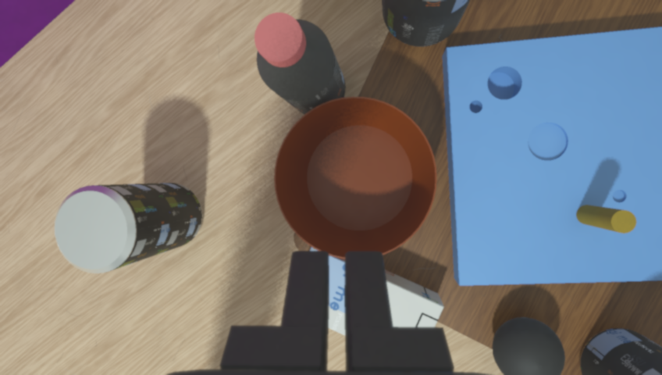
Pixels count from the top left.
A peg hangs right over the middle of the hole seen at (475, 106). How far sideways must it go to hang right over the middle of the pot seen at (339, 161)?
119 millimeters

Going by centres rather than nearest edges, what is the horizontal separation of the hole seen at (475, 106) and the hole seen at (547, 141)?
67 millimeters

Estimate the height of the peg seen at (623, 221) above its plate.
55 millimeters

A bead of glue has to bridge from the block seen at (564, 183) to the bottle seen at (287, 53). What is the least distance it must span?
92 millimeters

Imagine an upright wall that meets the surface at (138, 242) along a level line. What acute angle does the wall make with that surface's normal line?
90°

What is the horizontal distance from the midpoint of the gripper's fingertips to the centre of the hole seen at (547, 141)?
164 millimeters

